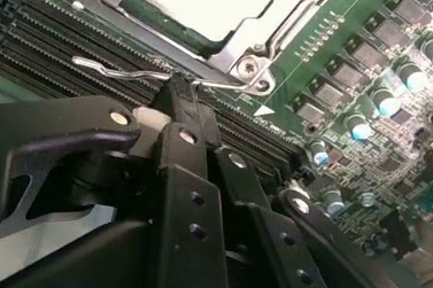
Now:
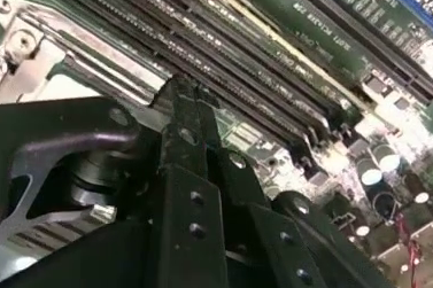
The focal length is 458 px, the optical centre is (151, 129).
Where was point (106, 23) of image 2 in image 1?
out of view
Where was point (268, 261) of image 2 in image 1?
on the gripper
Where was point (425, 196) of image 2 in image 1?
out of view
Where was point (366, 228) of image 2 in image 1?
out of view
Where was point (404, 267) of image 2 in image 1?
out of view
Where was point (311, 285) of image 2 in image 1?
on the gripper
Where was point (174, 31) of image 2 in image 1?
out of view
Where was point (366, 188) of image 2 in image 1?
out of view
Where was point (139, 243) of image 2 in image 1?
on the gripper
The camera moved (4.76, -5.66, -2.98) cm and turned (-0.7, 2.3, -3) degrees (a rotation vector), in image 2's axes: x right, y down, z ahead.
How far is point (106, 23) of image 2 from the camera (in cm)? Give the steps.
Match in image 1: out of view, so can't triangulate
Estimated depth ~ 16.3 cm
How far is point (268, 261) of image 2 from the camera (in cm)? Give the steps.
Match in image 1: it moves with the camera, so can't triangulate
Estimated depth ~ 8.5 cm
